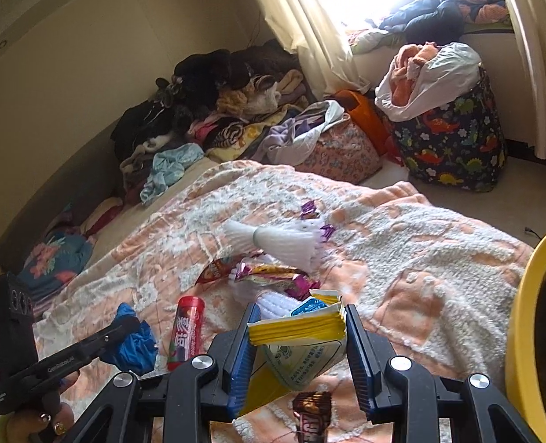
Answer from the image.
<question>How far do you reckon the yellow bin at [518, 330] is from the purple wrapper at [274, 277]?</question>
<answer>roughly 208 mm</answer>
<question>I need the actual distance from the dinosaur-print basket at [453, 141] to the brown candy bar at [312, 433], not the on-screen one.</question>
<answer>roughly 1059 mm</answer>
<question>Distance from point [286, 72] to point [443, 34]?</question>
<answer>roughly 1074 mm</answer>
<question>is the brown candy bar at [312, 433] further away than 60 mm from cam</question>
<answer>yes</answer>
<question>Let me check the distance from point [112, 128] to point [89, 199].</question>
<answer>roughly 624 mm</answer>
<question>Check whether the distance from the camera to the purple wrapper at [274, 277] is below 500 mm.</question>
<answer>yes</answer>
<question>How far away does point [443, 34] sit from the point where this was shot?</question>
<answer>roughly 823 mm</answer>
